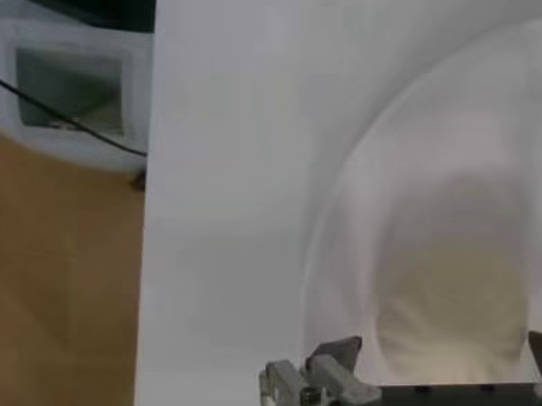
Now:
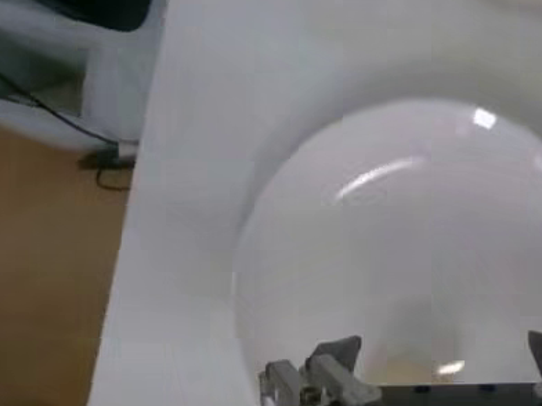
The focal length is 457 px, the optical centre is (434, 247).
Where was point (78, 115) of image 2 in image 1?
[121, 134]
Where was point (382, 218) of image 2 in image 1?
[510, 208]
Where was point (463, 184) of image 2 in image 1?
out of view
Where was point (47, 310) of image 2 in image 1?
[125, 340]
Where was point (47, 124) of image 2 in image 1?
[93, 148]
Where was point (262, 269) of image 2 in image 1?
[342, 306]
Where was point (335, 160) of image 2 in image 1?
[432, 126]
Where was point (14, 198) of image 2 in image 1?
[80, 229]
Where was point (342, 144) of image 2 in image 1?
[440, 98]
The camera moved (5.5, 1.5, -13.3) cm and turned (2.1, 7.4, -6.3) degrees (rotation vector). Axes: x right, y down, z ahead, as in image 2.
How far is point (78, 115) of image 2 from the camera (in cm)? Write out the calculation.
Same point in image 1: (121, 134)
Lens distortion: too large to triangulate
Depth by eye ~ 83.0 cm
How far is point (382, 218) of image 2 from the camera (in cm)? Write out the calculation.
Same point in image 1: (510, 208)
Lens distortion: small
Without the rotation = (510, 208) rotated by (-2.1, -7.4, 6.3) degrees = (453, 230)
Disparity in x = 453 - 382 = 71 px
Pixels from centre = 453 - 434 = 19 px
Depth = (focal length * move right - pixels from centre * move ahead) / disparity = (457 * 5.5 - 19 * (-13.3)) / 71 = (2513.5 - (-252.7)) / 71 = 2766.2 / 71 = 39.0 cm
